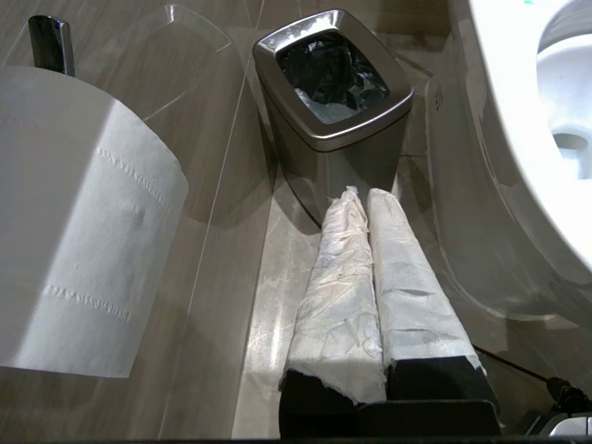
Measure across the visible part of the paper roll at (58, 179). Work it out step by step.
True span ≈ 10.1 cm
Edges: (38, 370), (70, 74)
Span in pixels = √((70 - 38)² + (370 - 74)²) = 298 px
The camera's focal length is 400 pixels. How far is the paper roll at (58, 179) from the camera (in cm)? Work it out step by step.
Depth = focal length · true span / span in pixels = 400 · 10.1 / 298 = 13.6 cm
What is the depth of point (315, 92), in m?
0.652
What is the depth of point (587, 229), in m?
0.319
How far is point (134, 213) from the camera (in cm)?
16.0
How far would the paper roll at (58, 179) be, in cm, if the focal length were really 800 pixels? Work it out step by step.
Depth = focal length · true span / span in pixels = 800 · 10.1 / 298 = 27.1 cm
